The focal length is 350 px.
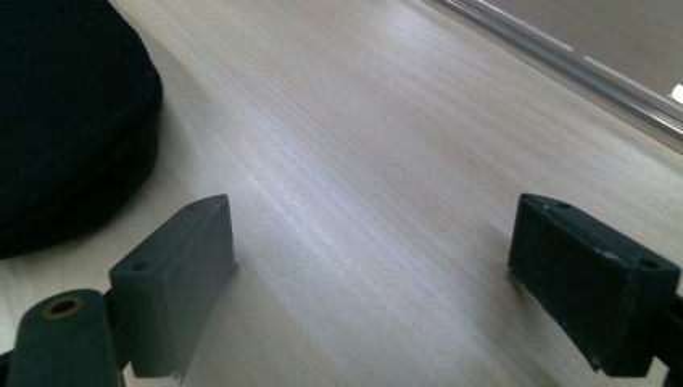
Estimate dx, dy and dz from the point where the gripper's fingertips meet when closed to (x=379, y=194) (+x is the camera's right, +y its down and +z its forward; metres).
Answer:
(0.003, -0.006, -0.004)

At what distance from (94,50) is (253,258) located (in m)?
0.111

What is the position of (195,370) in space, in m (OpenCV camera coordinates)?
(-0.036, 0.043, 0.085)

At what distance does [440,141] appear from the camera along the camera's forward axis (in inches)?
4.66

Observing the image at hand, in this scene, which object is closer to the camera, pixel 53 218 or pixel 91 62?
pixel 53 218

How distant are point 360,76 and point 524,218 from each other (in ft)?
0.268

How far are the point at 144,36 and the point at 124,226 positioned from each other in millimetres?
90

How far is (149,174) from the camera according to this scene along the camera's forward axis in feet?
0.371

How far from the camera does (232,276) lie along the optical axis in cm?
9.5

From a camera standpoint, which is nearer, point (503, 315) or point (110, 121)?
point (503, 315)

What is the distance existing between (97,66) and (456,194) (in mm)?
140

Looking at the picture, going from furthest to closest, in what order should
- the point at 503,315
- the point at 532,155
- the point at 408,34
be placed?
1. the point at 408,34
2. the point at 532,155
3. the point at 503,315

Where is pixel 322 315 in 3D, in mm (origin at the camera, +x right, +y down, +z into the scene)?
(-5, 32, 91)

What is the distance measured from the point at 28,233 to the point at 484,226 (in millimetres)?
134

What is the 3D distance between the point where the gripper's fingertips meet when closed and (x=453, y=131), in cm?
4.1

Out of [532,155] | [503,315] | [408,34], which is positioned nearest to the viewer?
[503,315]

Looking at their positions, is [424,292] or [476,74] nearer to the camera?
[424,292]

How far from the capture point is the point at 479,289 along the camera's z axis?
9.4 cm

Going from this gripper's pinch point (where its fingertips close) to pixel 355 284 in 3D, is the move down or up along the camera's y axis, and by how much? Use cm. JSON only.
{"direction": "down", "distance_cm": 1.8}

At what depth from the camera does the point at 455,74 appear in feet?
0.437

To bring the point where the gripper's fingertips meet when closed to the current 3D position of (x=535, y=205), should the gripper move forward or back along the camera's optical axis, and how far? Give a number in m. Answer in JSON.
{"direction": "back", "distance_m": 0.036}

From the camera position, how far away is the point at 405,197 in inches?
4.25

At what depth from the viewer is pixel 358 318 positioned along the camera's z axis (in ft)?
0.298

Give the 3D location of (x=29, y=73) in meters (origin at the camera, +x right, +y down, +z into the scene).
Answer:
(-0.118, -0.045, 0.132)

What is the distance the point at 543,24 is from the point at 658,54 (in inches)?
1.75

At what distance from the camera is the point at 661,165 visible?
0.368 feet

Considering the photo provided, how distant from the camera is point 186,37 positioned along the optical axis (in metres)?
0.147
